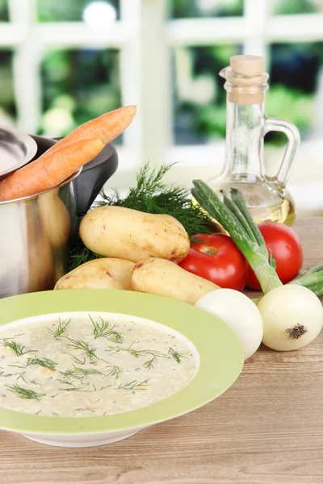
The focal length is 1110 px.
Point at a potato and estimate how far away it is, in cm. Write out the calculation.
Location: (133, 235)
Edge pixels: (80, 227), (189, 242)
Span in the image = sqrt((189 - 80)**2 + (242 - 227)**2) = 110 px
Physical span ~ 9.9 cm
Distance = focal length * physical span / span in the image = 1110 * 9.9 / 110 = 99.9 cm
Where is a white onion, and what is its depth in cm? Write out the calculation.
Location: (236, 315)
Edge pixels: (211, 291), (261, 341)
Span in the image = sqrt((261 - 211)**2 + (341 - 291)**2) = 71 px
Physical span ~ 5.7 cm
Distance = focal length * physical span / span in the image = 1110 * 5.7 / 71 = 89.1 cm
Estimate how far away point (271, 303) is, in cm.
92.1
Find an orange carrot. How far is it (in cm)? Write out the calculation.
Location: (101, 127)
Edge pixels: (48, 149), (136, 112)
Span in the image = sqrt((136 - 48)**2 + (149 - 112)**2) = 95 px
Physical span ~ 8.5 cm
Distance = focal length * physical span / span in the image = 1110 * 8.5 / 95 = 99.3 cm
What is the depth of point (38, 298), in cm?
92.2
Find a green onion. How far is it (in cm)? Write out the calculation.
Location: (239, 230)
Edge pixels: (200, 180), (278, 286)
Span in the image = sqrt((278 - 200)**2 + (286 - 180)**2) = 132 px
Physical span ~ 12.2 cm
Distance = focal length * physical span / span in the image = 1110 * 12.2 / 132 = 102.6 cm
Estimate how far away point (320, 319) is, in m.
0.926
